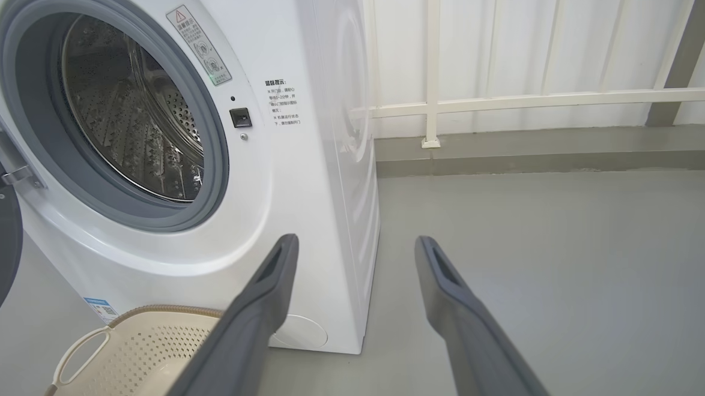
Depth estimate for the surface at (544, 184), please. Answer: About 0.954 m
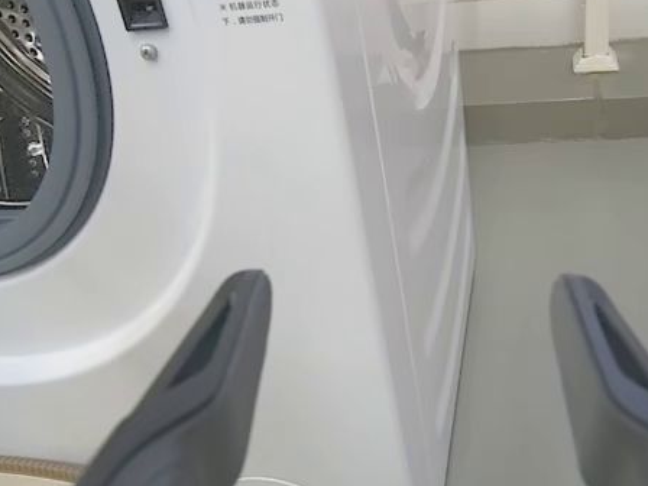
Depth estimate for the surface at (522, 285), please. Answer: About 0.816 m
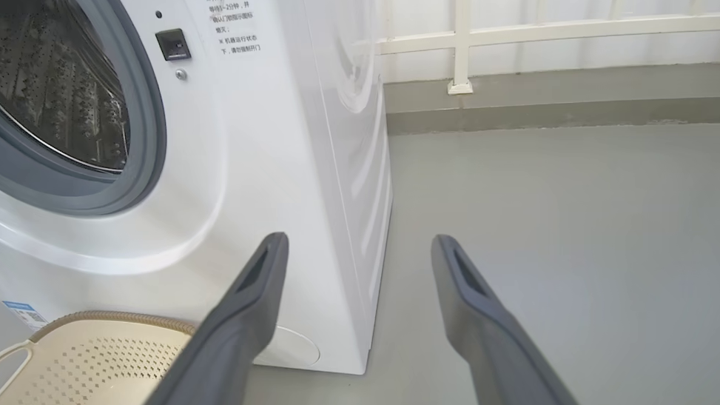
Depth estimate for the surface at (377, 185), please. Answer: About 0.577 m
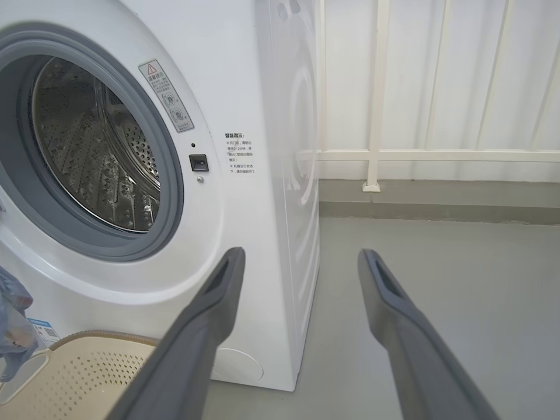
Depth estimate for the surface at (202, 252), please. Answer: About 0.429 m
